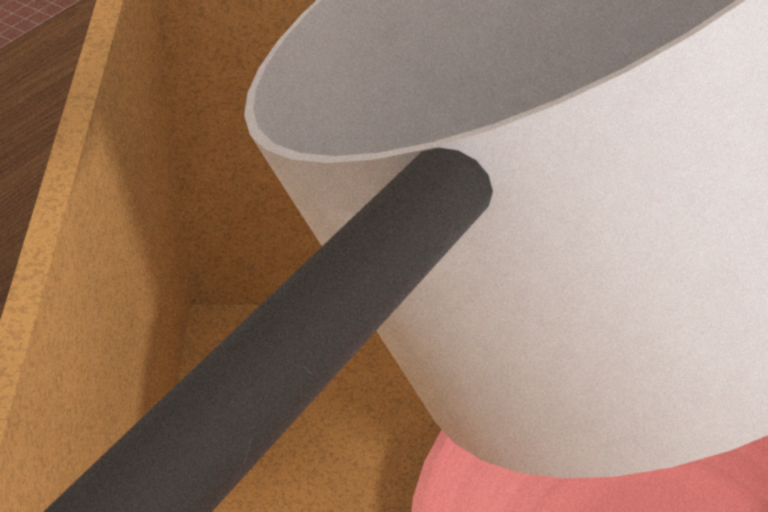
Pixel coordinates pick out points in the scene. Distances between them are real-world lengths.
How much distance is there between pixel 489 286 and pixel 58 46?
63.2cm

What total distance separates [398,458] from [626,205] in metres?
0.344

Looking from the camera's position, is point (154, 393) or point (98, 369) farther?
point (154, 393)

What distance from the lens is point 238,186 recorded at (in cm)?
74.2

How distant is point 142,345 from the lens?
2.124 feet

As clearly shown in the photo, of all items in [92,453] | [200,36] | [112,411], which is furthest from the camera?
[200,36]

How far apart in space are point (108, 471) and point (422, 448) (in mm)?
448

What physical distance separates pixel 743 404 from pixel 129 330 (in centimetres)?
27.8

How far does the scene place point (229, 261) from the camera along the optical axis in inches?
30.38

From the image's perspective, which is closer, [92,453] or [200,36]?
[92,453]

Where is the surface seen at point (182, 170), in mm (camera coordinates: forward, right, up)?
(737, -94, 40)

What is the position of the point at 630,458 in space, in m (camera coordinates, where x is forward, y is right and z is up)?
(0.432, 0.068, -0.056)

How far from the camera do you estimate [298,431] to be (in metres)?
0.723

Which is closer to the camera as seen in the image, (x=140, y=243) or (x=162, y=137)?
(x=140, y=243)

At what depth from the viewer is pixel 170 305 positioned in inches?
28.50

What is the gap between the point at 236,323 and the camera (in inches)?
30.68

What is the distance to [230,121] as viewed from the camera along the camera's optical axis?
718 millimetres

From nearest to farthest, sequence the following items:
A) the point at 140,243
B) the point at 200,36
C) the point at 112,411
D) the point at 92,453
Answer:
the point at 92,453, the point at 112,411, the point at 140,243, the point at 200,36

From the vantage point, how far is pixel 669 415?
420mm

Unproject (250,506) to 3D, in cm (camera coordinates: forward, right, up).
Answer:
(68.8, -5.8, -11.0)

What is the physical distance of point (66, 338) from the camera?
0.502m

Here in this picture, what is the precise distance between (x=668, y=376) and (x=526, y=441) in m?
0.053

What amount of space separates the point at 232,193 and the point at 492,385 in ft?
1.085
